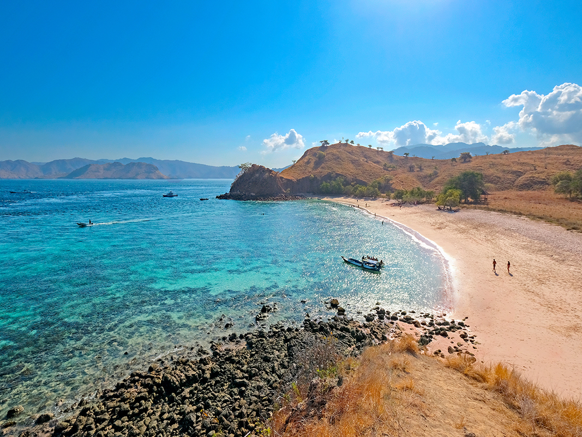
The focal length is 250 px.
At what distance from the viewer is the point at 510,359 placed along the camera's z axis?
16.2 metres

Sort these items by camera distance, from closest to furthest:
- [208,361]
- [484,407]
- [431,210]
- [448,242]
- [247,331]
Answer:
[484,407]
[208,361]
[247,331]
[448,242]
[431,210]

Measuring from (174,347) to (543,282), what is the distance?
35.1m

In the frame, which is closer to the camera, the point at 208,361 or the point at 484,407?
the point at 484,407

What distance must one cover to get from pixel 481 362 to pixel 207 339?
18.1 metres

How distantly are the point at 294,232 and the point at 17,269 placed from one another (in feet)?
135

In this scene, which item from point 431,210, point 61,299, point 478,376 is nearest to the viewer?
point 478,376

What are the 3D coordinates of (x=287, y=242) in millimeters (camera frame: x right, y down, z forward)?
(-633, 4469, 45641)

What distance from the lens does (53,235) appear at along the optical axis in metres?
46.7

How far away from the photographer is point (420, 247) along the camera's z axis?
139 ft

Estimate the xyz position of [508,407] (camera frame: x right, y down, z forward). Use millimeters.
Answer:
(9005, 7853, 10667)

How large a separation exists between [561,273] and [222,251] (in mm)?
41826

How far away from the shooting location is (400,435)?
8.41 meters

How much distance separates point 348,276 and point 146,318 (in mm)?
21647

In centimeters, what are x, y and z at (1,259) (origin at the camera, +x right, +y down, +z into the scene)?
(-3883, 553, 3359)

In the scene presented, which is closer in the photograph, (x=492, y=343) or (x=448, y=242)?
(x=492, y=343)

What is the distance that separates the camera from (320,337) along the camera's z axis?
16.7m

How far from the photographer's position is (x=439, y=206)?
256ft

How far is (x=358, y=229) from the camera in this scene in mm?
55498

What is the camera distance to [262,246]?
43.6 meters

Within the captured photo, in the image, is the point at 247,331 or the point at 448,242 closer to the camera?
the point at 247,331

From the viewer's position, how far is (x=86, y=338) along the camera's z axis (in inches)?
729

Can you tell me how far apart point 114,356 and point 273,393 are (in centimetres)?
1167
